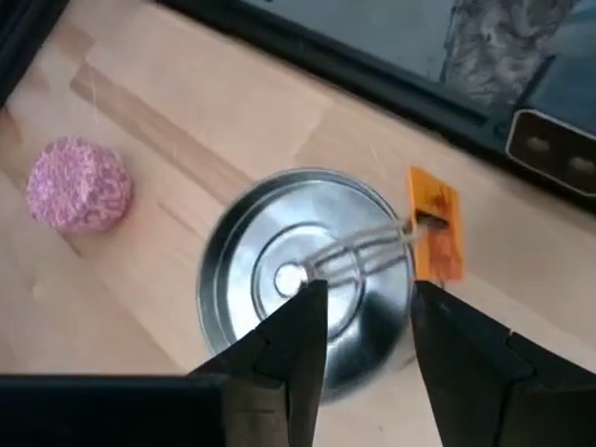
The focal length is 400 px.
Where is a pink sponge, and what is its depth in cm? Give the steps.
Location: (81, 181)
Endpoints: (32, 169), (127, 207)
Span in the image = √((127 − 32)² + (207 − 169)²) = 102 px
Real span ≈ 6.7 cm
Depth = focal length × real span / span in the image = 400 × 6.7 / 102 = 26.3 cm
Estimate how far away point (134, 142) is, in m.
0.30
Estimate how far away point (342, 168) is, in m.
0.23
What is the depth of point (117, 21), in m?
0.34
